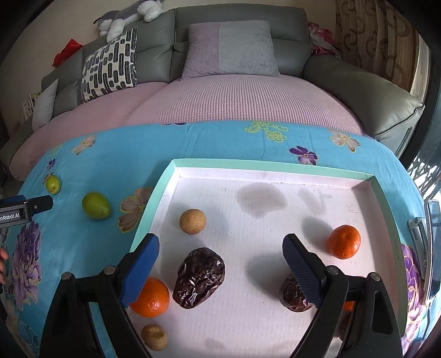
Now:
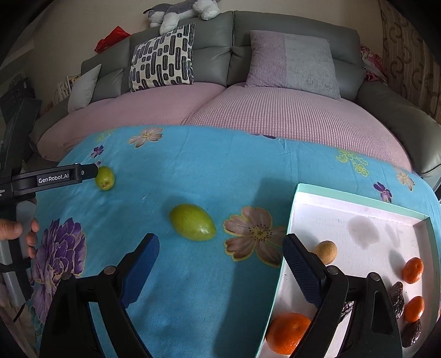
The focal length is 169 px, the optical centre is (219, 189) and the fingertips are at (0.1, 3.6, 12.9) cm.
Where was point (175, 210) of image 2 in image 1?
[84, 198]
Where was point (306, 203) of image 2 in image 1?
[191, 177]
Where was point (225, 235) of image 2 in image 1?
[120, 213]
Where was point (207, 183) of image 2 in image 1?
[116, 174]
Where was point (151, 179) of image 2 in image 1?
[81, 179]
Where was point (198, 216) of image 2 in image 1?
[94, 200]
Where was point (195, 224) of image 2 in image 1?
[92, 206]
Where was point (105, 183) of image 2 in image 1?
[53, 188]
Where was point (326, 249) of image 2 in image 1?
[186, 217]
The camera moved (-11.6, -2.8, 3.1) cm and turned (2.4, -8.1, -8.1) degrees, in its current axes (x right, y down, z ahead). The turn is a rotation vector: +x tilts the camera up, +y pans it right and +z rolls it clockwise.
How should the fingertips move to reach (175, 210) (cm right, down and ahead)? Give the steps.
Match in image 1: (84, 198)
Lens distortion: too large to triangulate
Depth by eye ~ 17.5 cm
Right of the camera = (x - centre x) * depth / focal length = (175 - 219) * 17.5 / 169 = -4.6 cm
Down from the camera = (y - centre y) * depth / focal length = (210 - 189) * 17.5 / 169 = 2.2 cm
Offset = (right, down, depth) - fingertips = (-4.6, 2.2, 17.5) - (0.1, 3.6, 12.9) = (-4.7, -1.4, 4.6) cm
Between the fingers? no
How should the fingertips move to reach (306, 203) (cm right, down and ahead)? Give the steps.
Match in image 1: (191, 177)
Lens distortion: too large to triangulate
Depth by eye ~ 19.5 cm
Right of the camera ~ 11.1 cm
Down from the camera ~ 1.8 cm
Offset = (right, down, depth) - fingertips = (11.1, 1.8, 19.5) - (0.1, 3.6, 12.9) = (11.0, -1.8, 6.6) cm
Between the fingers? no
